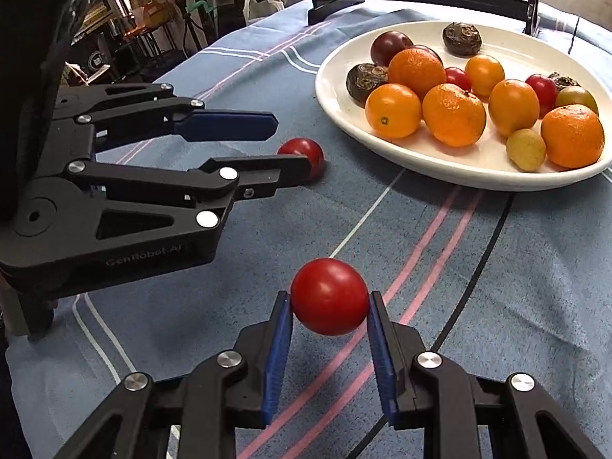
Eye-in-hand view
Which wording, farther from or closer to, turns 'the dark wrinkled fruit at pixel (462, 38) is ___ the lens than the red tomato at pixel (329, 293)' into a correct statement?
Farther from
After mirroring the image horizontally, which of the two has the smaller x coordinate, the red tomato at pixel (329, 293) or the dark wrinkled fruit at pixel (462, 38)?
The dark wrinkled fruit
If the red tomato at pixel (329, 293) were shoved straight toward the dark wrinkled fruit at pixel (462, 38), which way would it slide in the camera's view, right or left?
Right
